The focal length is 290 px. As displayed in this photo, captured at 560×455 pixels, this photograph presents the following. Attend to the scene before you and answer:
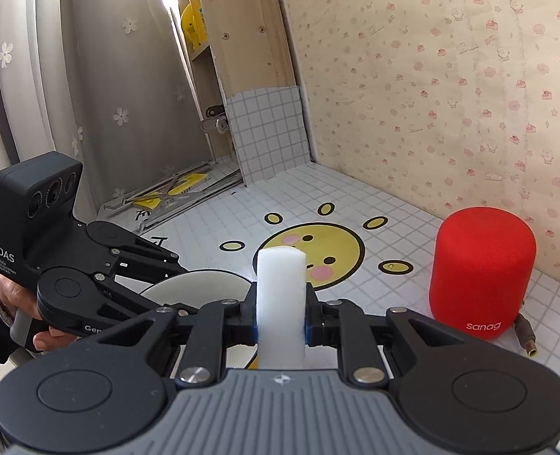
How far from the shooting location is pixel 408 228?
0.32 m

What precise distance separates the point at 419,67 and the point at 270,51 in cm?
27.8

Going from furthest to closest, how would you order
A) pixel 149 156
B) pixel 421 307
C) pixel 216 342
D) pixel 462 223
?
pixel 149 156, pixel 421 307, pixel 462 223, pixel 216 342

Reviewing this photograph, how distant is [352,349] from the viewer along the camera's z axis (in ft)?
0.21

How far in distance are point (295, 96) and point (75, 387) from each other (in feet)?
1.71

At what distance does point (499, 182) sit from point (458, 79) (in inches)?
4.16

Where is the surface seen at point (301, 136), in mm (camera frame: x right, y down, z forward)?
(38, -166, 522)

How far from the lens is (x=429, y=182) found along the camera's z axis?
321mm

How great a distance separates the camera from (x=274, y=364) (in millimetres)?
96

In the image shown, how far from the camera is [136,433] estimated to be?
3.9 cm

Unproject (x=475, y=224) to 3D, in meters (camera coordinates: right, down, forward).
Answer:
(0.135, -0.001, 0.172)

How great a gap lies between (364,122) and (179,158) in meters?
0.45

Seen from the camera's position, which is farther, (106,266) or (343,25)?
(343,25)

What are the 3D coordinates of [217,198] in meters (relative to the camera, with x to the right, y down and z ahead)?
(-0.106, -0.049, 0.494)

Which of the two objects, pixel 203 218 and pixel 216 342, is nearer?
pixel 216 342

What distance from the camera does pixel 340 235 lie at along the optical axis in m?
0.34

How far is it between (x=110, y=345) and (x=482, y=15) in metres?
0.31

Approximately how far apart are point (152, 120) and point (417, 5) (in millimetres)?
551

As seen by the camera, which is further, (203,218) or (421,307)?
(203,218)

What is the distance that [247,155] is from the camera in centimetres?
49.4

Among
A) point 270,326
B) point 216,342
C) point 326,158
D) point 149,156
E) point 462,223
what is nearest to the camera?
point 216,342

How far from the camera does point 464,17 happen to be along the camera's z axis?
169 mm

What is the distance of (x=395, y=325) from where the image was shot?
75 mm
